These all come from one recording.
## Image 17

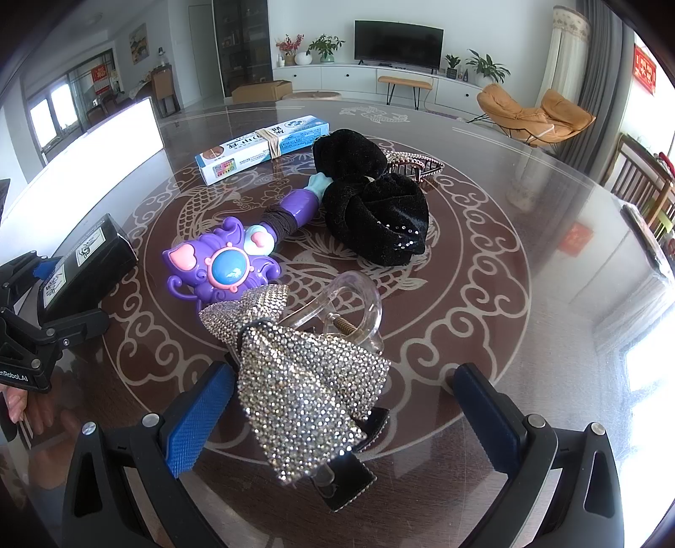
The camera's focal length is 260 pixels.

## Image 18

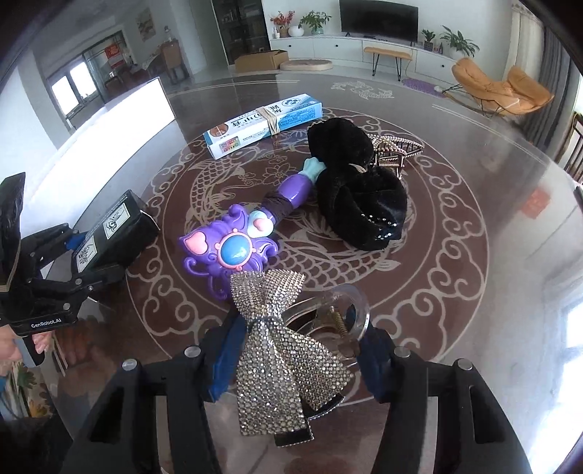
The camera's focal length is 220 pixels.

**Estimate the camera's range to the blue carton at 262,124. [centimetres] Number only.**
21.8

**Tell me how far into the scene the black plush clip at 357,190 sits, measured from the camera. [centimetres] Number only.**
13.5

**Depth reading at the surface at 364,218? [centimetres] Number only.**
12.8

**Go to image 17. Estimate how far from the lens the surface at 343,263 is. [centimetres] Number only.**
15.4

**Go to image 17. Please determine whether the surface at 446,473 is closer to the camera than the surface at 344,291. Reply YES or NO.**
YES

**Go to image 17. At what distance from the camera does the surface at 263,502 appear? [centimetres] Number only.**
7.9

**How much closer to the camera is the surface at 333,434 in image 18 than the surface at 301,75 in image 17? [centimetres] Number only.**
198.3

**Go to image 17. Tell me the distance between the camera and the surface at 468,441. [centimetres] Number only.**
9.4

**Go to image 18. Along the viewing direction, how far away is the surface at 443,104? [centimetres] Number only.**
27.6

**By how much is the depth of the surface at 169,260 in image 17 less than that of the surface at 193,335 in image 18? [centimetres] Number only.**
3.2

